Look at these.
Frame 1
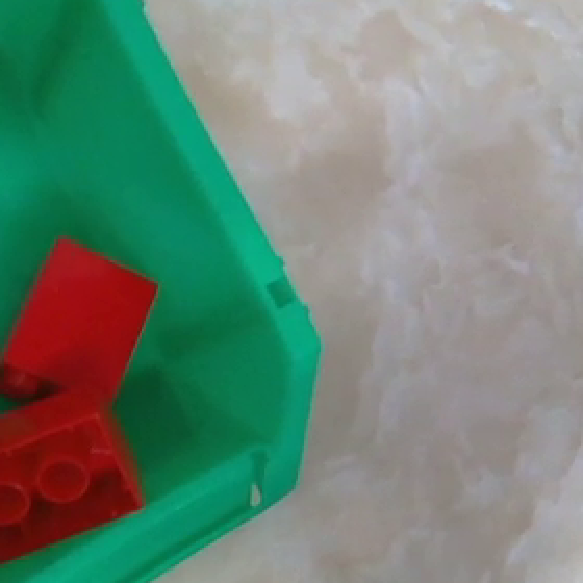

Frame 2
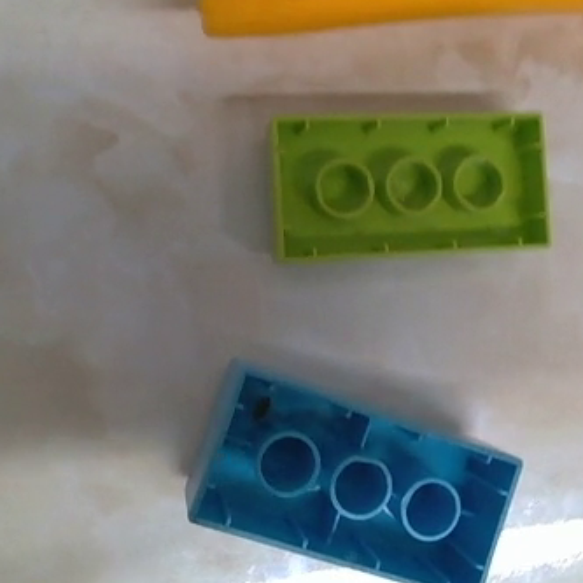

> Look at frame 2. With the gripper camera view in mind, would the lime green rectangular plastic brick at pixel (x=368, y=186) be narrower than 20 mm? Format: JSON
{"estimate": false}
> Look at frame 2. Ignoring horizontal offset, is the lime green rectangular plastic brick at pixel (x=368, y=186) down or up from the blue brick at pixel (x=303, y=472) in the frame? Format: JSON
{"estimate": "up"}
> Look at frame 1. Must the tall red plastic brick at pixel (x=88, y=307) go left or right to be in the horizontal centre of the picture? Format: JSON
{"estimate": "right"}
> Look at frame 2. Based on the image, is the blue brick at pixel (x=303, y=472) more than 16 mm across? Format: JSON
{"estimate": true}
